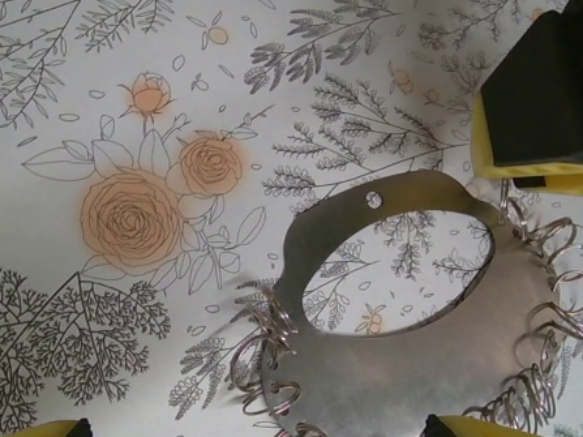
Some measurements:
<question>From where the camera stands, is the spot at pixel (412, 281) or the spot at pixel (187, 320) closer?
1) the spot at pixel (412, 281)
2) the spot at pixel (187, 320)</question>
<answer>2</answer>
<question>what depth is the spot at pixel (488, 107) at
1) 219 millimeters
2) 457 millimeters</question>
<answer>1</answer>
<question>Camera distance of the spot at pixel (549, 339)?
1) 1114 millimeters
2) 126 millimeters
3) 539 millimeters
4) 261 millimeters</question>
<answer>4</answer>
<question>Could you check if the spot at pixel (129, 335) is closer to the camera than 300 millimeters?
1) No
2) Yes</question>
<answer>2</answer>
